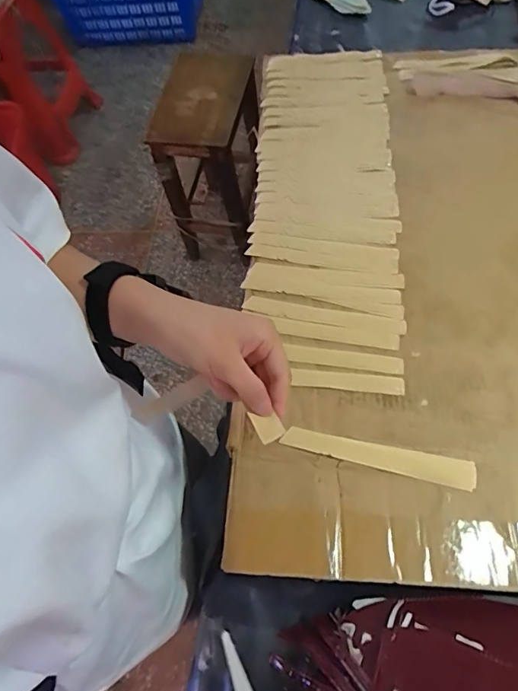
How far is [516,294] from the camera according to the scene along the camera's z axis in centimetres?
49.7

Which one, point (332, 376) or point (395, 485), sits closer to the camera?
point (395, 485)

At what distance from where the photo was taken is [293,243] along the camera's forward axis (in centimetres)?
54.8

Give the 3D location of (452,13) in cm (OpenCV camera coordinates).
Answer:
(32.2, -55.4, 76.1)

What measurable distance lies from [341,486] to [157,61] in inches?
84.59

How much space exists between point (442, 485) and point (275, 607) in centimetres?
19.6

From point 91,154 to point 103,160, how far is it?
53mm

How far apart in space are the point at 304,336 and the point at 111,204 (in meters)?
1.404

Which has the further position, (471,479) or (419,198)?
(419,198)

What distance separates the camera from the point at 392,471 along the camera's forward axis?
42.5 centimetres

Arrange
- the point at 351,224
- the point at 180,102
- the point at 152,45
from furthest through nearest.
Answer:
1. the point at 152,45
2. the point at 180,102
3. the point at 351,224

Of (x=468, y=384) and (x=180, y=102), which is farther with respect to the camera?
(x=180, y=102)

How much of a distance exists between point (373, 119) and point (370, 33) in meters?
0.239

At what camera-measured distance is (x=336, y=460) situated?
43.3cm

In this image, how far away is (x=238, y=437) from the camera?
1.441ft

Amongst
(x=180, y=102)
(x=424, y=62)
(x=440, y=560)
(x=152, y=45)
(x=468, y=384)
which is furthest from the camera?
(x=152, y=45)

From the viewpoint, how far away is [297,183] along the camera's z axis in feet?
1.961

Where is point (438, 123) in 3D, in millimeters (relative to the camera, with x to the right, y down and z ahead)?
(248, -307, 631)

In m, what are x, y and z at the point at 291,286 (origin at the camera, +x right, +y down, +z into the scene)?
(0.038, -0.068, 0.520)

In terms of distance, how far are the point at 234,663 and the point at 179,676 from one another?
955 millimetres

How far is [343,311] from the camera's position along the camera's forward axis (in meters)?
0.504

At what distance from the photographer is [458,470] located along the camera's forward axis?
0.422m

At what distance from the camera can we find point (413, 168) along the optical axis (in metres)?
0.590
